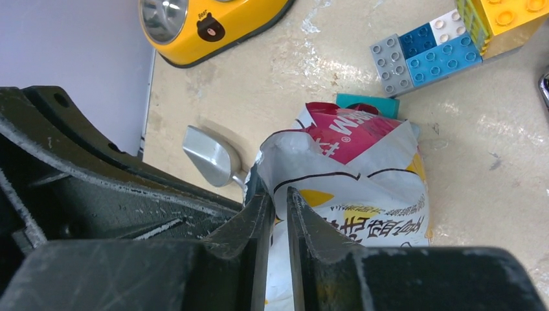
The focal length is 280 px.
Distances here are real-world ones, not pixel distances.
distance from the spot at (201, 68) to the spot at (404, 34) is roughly 36.3 centimeters
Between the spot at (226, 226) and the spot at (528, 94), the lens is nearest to the spot at (226, 226).
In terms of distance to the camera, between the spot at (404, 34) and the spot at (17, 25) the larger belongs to the spot at (17, 25).
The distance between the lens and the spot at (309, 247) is 7.2 centimeters.
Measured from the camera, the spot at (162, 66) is 59.5 centimeters away.
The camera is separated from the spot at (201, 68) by 53.2 centimeters.
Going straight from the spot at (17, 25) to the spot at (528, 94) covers 72.2 centimeters.
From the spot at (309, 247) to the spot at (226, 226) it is 3.2 centimeters.
